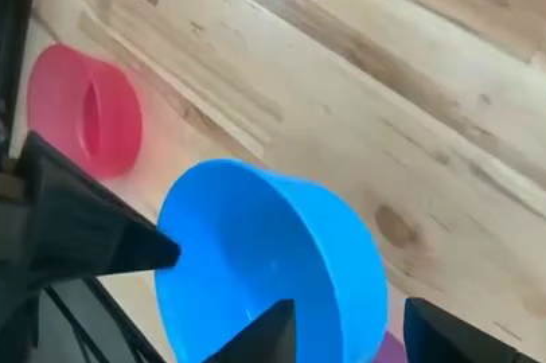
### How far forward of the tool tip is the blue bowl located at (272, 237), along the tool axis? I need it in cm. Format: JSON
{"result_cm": 9}

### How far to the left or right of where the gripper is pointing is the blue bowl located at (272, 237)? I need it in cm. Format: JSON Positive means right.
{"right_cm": -3}

